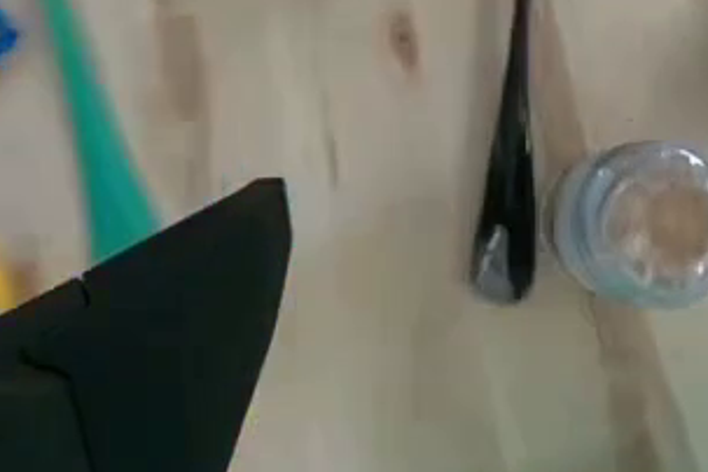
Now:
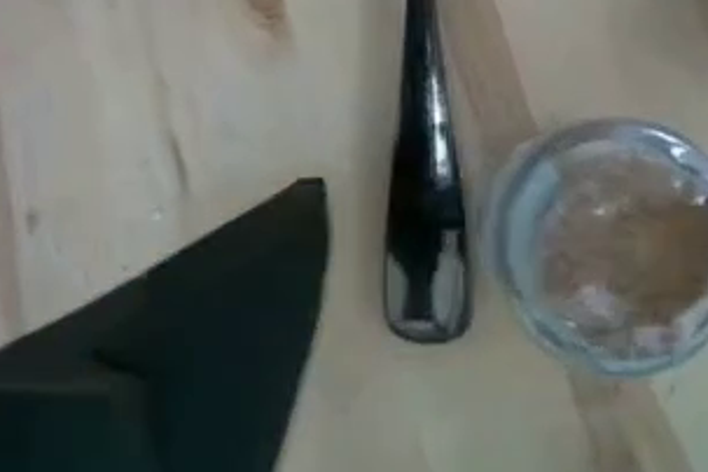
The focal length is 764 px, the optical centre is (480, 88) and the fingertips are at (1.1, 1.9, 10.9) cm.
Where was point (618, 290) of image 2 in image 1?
[657, 243]
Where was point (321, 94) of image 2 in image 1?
[439, 117]
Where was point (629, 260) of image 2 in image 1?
[663, 224]
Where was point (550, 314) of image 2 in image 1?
[613, 256]
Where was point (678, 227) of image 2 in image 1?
[696, 207]
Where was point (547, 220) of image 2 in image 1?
[611, 196]
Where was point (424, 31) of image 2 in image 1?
[517, 78]
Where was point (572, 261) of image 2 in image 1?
[626, 221]
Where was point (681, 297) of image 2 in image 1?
[694, 251]
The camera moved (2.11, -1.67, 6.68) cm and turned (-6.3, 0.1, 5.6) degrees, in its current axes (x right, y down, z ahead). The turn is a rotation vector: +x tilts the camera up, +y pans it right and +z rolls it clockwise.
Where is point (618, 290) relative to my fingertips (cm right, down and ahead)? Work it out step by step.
Same point in image 1: (657, 243)
Lens distortion: small
With the camera's turn undone = (657, 243) rotated by (6.3, -0.1, -5.6) degrees = (663, 140)
Disparity in y = 140 - 290 = -150 px
Pixels from centre = 140 - 88 = 52 px
Depth = (focal length · move down - pixels from centre · move ahead) / disparity = (764 · (-1.67) - 52 · 6.68) / (-150) = (-1275.88 - 347.36) / (-150) = -1623.24 / (-150) = 10.8 cm
Right of the camera = (x - centre x) · depth / focal length = (618 - 480) · 10.8 / 764 = 2.0 cm
Down from the camera = (y - centre y) · depth / focal length = (290 - 88) · 10.8 / 764 = 2.9 cm
From the fingertips = (right, down, depth) - fingertips = (2.0, 2.9, 10.8) - (1.1, 1.9, 10.9) = (0.9, 1.0, -0.1) cm
Between the fingers? yes
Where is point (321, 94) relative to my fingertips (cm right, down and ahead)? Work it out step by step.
Same point in image 1: (439, 117)
Lens distortion: small
With the camera's turn undone = (439, 117) rotated by (6.3, -0.1, -5.6) degrees = (437, 37)
Disparity in x = 437 - 321 = 116 px
Pixels from centre = 437 - 480 = -43 px
Depth = (focal length · move right - pixels from centre · move ahead) / disparity = (764 · 2.11 - (-43) · 6.68) / 116 = (1612.04 - (-287.24)) / 116 = 1899.28 / 116 = 16.4 cm
Right of the camera = (x - centre x) · depth / focal length = (321 - 480) · 16.4 / 764 = -3.4 cm
Down from the camera = (y - centre y) · depth / focal length = (94 - 88) · 16.4 / 764 = 0.1 cm
From the fingertips = (right, down, depth) - fingertips = (-3.4, 0.1, 16.4) - (1.1, 1.9, 10.9) = (-4.5, -1.8, 5.5) cm
Between the fingers? no
